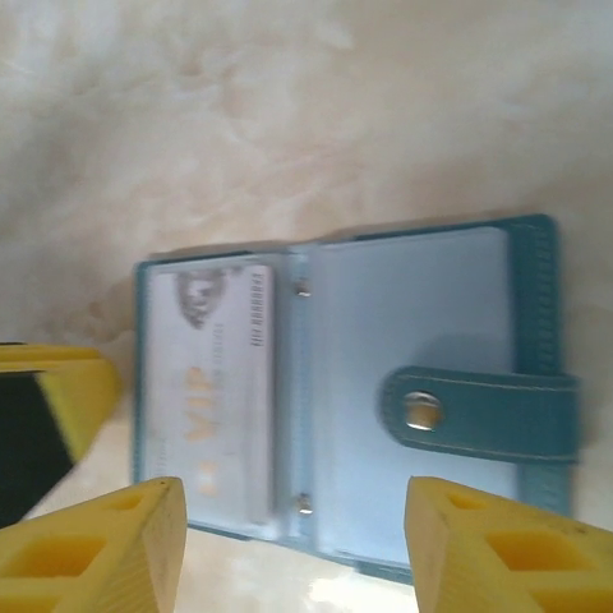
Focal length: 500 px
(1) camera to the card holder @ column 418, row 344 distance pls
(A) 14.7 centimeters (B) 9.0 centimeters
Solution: (A) 14.7 centimeters
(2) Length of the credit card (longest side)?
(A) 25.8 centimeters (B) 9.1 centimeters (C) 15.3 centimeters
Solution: (B) 9.1 centimeters
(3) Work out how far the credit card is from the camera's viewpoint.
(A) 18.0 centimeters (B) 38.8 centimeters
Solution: (A) 18.0 centimeters
